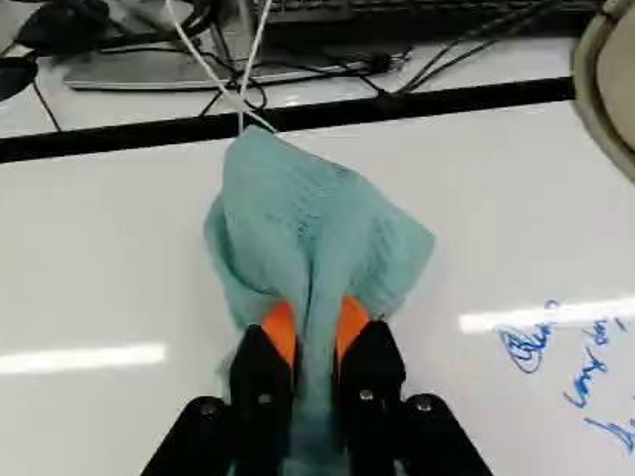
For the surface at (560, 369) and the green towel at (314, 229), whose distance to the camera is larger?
the surface at (560, 369)
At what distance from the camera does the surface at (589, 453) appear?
17.1 cm
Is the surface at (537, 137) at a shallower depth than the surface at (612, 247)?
no
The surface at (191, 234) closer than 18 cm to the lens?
no
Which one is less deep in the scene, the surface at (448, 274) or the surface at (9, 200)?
the surface at (448, 274)
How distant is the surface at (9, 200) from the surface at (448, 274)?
32.7 cm
